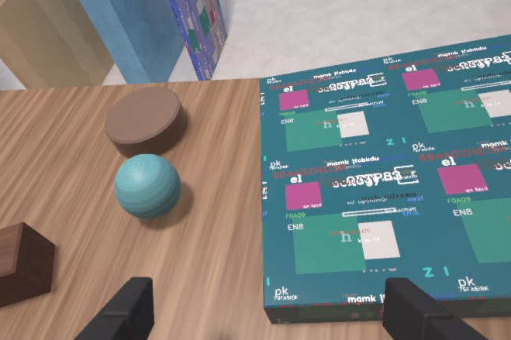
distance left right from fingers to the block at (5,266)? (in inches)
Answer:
5 left
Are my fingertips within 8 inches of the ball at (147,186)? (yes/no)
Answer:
yes
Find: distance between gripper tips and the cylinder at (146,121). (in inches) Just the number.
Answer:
7
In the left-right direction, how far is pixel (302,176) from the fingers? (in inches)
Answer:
1 right
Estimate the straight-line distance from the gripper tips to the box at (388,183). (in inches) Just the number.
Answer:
4
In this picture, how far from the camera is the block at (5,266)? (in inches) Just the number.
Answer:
8
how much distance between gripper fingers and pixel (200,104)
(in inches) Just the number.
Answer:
8
